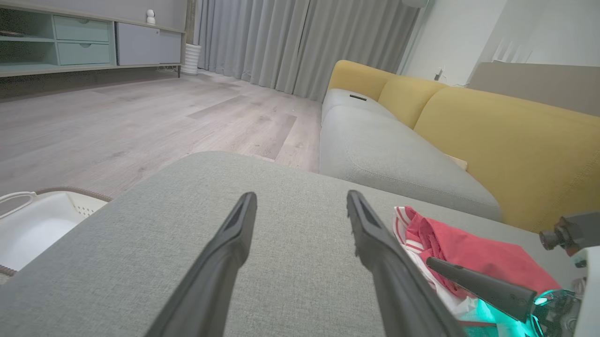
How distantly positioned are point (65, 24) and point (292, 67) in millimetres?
2670

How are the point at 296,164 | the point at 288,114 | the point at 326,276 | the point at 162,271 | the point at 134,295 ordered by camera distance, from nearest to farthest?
the point at 134,295 → the point at 162,271 → the point at 326,276 → the point at 296,164 → the point at 288,114

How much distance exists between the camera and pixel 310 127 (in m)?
2.189

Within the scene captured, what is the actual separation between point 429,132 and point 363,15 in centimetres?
263.3

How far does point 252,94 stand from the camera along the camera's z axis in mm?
2867

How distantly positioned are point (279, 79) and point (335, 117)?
2.617 meters

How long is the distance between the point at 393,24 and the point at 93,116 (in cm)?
361.2

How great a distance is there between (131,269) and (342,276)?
215 millimetres

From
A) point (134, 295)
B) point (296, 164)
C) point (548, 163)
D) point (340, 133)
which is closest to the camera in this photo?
point (134, 295)

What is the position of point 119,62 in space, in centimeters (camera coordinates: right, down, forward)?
(-144.6, -93.6, 177.1)

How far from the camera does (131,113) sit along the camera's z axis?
1.432 metres

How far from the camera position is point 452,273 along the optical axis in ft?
0.687

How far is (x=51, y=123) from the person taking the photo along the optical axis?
1.086 meters

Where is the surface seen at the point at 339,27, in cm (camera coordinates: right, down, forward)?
(56.6, -215.1, 321.6)

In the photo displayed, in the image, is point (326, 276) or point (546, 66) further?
point (546, 66)

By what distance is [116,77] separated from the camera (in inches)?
79.70

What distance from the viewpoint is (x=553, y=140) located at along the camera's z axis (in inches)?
26.19

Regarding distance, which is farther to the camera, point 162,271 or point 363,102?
point 363,102

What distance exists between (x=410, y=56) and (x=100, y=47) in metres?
3.284

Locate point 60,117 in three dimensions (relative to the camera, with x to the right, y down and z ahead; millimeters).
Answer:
(-1270, -324, 1153)

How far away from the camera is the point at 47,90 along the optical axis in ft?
4.703

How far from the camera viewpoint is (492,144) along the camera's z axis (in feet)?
2.937

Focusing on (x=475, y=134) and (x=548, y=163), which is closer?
(x=548, y=163)
